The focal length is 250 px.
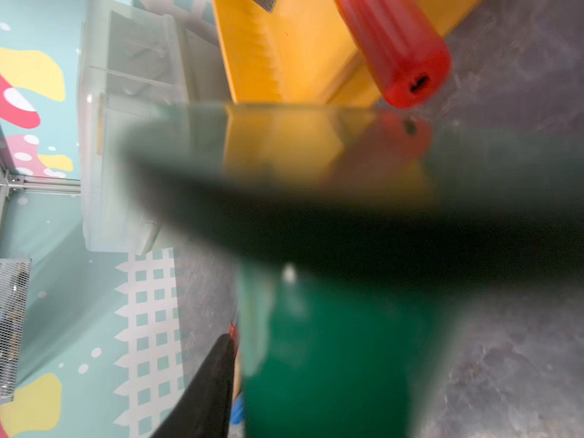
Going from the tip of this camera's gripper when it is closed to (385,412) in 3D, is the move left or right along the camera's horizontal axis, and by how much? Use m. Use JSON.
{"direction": "right", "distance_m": 0.040}

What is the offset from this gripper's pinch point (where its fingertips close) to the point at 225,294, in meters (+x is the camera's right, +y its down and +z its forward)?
(-0.119, 0.081, 0.355)

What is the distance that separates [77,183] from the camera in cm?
69.7

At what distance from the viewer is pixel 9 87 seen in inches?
17.04

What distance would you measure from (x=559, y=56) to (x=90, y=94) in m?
0.381

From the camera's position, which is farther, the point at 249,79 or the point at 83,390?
the point at 83,390

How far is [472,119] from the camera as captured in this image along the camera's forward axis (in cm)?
16.7

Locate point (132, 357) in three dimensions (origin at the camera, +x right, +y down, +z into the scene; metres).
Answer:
(-0.437, 0.351, 0.649)

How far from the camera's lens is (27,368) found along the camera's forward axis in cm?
52.3

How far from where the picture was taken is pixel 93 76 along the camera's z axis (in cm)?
25.1

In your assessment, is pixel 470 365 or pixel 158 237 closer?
pixel 470 365

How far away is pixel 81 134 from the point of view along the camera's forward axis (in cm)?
27.6

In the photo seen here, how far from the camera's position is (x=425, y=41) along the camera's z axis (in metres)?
0.096

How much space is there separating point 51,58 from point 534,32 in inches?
26.10

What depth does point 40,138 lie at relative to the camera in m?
0.544

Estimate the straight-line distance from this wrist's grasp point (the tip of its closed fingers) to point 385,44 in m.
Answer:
0.125

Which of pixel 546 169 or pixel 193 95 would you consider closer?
pixel 546 169

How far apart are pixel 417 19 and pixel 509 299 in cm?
15.1

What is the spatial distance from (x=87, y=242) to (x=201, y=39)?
1.389ft

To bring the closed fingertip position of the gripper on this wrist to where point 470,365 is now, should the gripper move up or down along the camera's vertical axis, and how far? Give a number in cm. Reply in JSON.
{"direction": "down", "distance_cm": 4.0}

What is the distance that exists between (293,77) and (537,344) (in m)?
0.301

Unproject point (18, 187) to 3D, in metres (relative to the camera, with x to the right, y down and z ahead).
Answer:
(-0.748, -0.080, 0.612)

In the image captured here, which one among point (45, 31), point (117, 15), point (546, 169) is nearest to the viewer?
point (546, 169)

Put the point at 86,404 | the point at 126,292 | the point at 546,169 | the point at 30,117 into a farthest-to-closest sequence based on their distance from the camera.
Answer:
the point at 126,292, the point at 86,404, the point at 30,117, the point at 546,169

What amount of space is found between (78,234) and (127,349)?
0.339m

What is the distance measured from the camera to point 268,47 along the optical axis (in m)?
0.331

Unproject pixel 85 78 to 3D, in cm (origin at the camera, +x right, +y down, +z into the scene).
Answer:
(-22.7, -14.3, 24.8)
